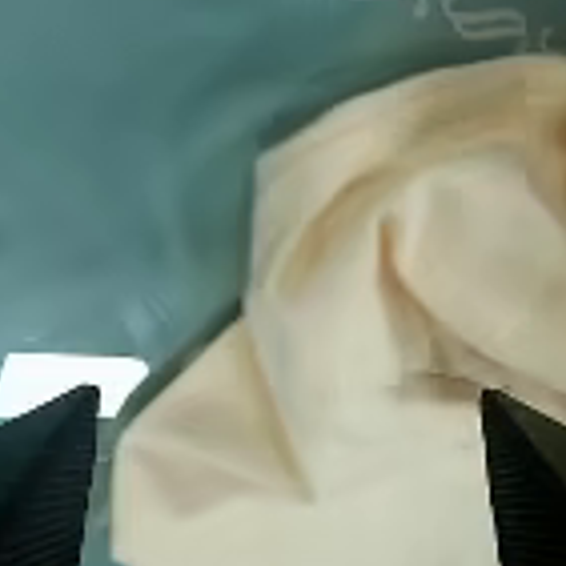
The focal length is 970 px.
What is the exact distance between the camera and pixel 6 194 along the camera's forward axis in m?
0.17

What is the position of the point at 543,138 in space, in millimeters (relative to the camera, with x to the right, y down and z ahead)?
(64, -35, 235)

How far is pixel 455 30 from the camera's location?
0.21 m

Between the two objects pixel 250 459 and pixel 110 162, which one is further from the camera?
pixel 250 459

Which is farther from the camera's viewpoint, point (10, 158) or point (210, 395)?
point (210, 395)

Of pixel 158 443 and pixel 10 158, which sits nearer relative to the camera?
pixel 10 158

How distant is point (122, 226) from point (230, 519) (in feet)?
0.31

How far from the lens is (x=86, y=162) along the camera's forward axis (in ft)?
0.59

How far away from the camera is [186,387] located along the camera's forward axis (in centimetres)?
22.3

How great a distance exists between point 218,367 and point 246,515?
5.1 centimetres

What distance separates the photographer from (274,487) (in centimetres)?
25.2

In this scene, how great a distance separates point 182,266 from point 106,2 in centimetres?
6.0

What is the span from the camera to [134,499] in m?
0.23

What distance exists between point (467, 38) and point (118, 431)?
0.392ft

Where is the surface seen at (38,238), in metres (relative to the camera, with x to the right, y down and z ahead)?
(-0.046, -0.008, 0.184)

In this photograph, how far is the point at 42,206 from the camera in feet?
0.59

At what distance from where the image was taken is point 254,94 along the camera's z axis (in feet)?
0.64

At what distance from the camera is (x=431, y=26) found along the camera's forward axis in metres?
0.21

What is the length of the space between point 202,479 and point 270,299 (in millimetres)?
53

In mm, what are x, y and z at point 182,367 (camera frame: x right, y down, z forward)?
(-23, 19, 221)

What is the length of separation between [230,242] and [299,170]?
21 mm
